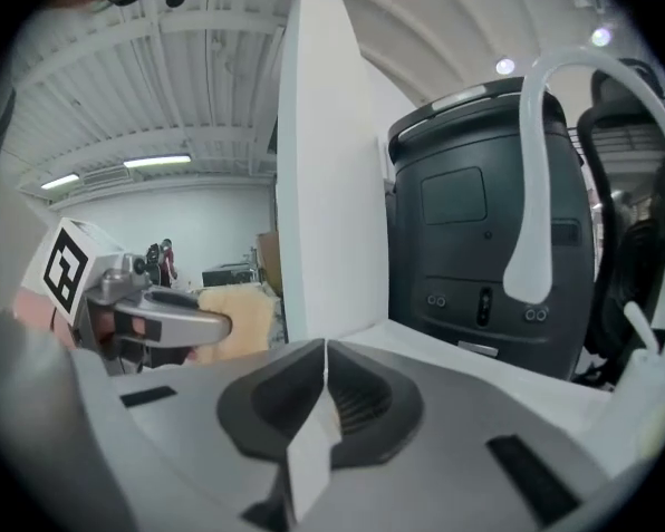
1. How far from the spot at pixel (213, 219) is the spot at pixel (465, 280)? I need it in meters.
Roughly 4.108 m in a straight line.
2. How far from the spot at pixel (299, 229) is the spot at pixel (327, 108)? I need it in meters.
Roughly 0.318 m in a straight line.
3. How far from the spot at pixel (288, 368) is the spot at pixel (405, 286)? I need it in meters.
Roughly 0.462 m in a straight line.
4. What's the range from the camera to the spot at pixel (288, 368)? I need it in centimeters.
I'd estimate 7.6 cm.
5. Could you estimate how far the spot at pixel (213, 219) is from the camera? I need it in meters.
Around 3.094 m.
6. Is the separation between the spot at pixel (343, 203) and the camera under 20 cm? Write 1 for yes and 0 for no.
0
